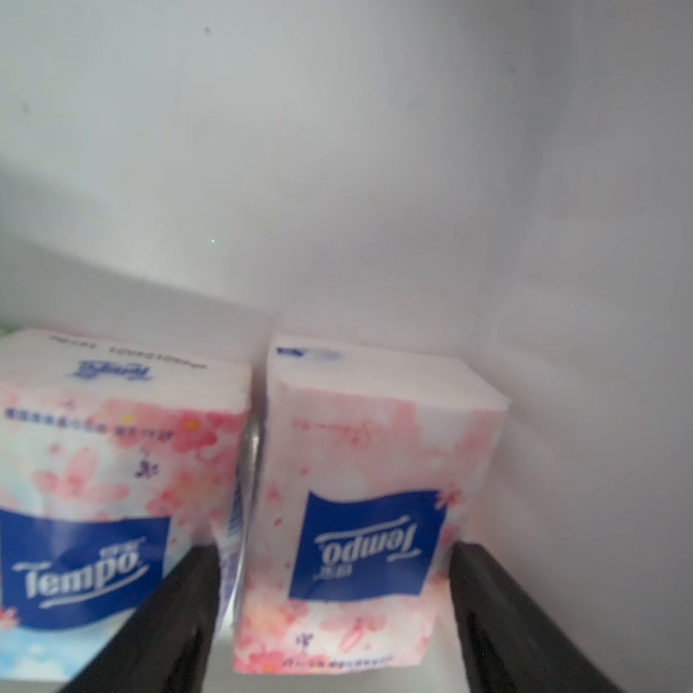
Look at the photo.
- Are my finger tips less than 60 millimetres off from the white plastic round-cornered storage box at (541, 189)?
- No.
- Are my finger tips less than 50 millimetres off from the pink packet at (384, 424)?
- Yes.
